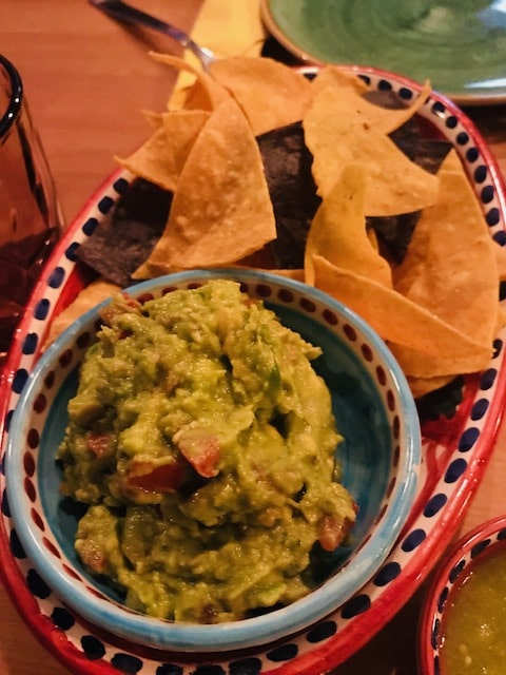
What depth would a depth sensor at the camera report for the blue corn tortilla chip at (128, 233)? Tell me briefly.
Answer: 39.5 centimetres, roughly.
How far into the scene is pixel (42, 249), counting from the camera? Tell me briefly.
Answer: Roughly 41.2 centimetres.
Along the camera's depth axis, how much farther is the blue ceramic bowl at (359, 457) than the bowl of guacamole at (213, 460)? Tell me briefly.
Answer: Around 4.9 centimetres, I think.
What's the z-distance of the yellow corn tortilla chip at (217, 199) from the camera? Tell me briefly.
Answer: About 38.0 centimetres from the camera.
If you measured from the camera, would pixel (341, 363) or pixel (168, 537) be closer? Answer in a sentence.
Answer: It's pixel (168, 537).
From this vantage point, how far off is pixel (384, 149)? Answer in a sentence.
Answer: It's 38.4 centimetres away.
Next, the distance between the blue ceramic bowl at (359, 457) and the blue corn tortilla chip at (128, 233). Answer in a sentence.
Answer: The distance is about 12.5 centimetres.
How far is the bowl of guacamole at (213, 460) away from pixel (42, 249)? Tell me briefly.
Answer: Somewhere around 15.6 centimetres.
